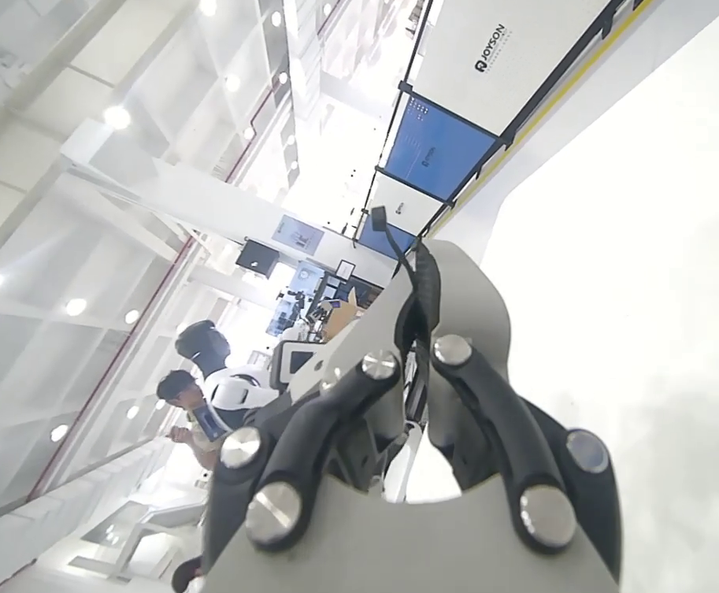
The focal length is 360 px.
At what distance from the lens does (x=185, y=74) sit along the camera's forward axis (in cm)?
389.5

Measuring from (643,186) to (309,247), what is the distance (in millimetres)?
4062

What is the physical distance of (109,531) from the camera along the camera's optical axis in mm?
5378

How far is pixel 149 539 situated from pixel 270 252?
3.747m

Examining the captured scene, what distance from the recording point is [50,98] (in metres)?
3.105

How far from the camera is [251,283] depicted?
207.79 inches

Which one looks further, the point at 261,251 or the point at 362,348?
the point at 261,251

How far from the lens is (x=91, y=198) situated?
383.7 centimetres

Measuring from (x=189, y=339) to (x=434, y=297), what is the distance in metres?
1.505

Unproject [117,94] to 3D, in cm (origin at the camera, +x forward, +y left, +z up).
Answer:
(322.1, 186.9, 165.6)

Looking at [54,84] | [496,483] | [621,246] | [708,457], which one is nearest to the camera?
[496,483]

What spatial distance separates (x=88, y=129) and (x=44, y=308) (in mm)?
1898

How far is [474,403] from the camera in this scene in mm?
77

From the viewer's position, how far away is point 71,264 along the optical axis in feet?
13.579

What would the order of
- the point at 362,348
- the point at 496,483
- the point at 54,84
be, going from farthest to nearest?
the point at 54,84, the point at 362,348, the point at 496,483

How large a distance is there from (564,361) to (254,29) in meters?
5.224

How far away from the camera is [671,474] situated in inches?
7.23

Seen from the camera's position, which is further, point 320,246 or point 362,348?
point 320,246

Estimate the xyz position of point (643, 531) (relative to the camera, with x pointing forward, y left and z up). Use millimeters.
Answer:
(193, -172, -144)

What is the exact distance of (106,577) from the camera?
494.7cm

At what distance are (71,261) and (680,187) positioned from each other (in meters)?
4.866

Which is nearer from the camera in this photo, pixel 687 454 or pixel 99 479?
pixel 687 454

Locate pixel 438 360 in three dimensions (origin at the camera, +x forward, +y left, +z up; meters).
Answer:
(0.087, -0.020, -0.015)
